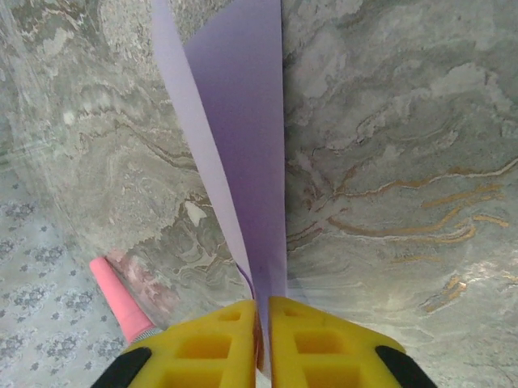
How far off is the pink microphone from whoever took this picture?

38.5 centimetres

